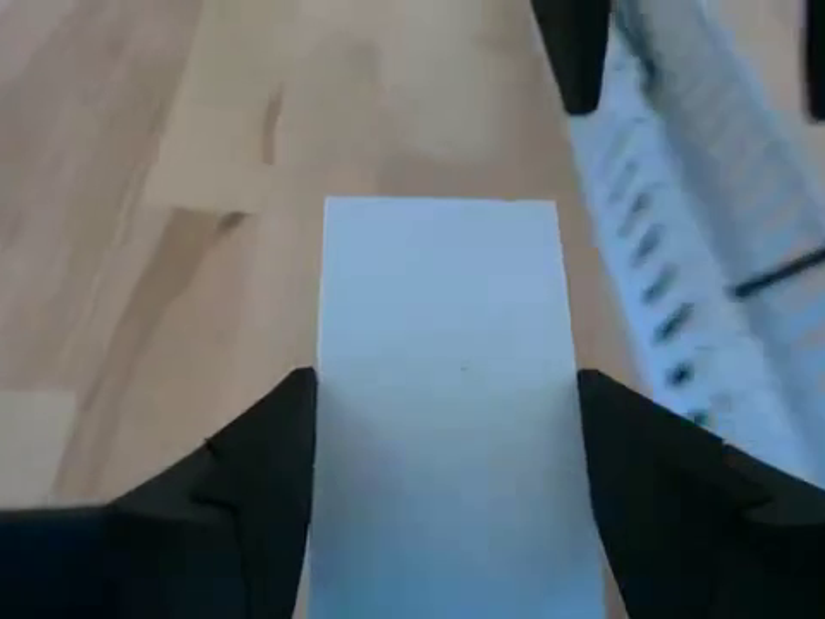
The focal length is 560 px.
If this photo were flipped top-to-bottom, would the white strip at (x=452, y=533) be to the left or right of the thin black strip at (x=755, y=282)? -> left
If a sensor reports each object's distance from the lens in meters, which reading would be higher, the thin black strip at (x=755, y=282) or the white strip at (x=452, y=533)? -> the thin black strip
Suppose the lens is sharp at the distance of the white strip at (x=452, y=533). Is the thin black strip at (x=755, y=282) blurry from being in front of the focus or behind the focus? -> behind the focus
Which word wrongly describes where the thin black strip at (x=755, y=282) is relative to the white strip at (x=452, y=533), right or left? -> left
